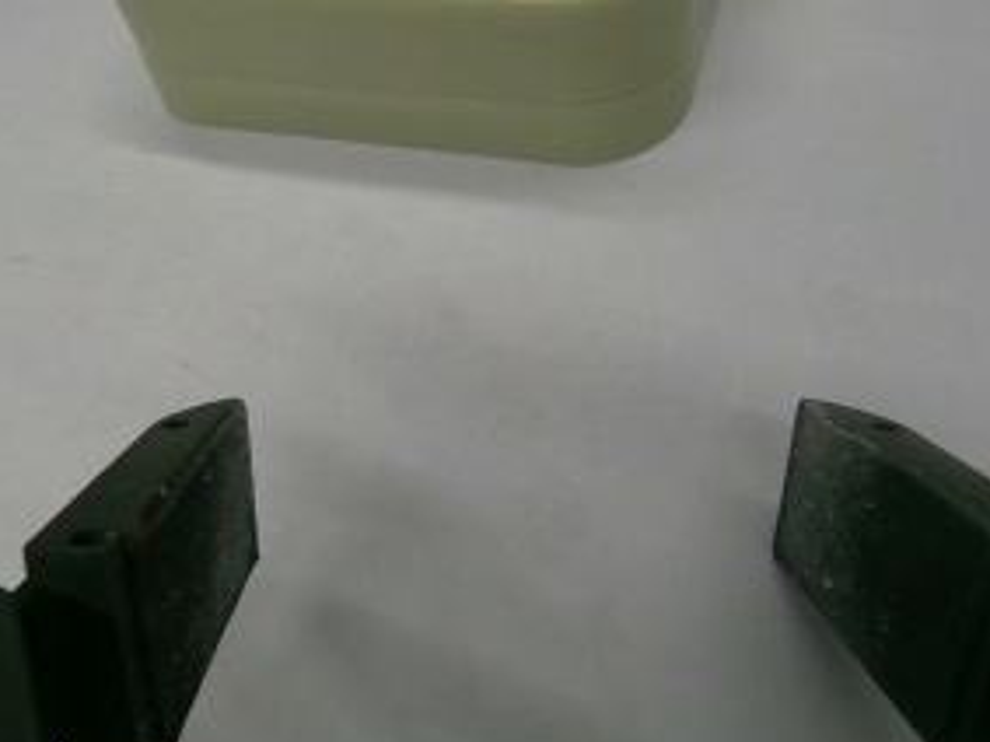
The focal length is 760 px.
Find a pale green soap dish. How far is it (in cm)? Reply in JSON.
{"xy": [540, 78], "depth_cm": 13.3}
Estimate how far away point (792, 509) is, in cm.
9.2
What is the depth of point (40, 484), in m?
0.130
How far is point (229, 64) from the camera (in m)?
0.155
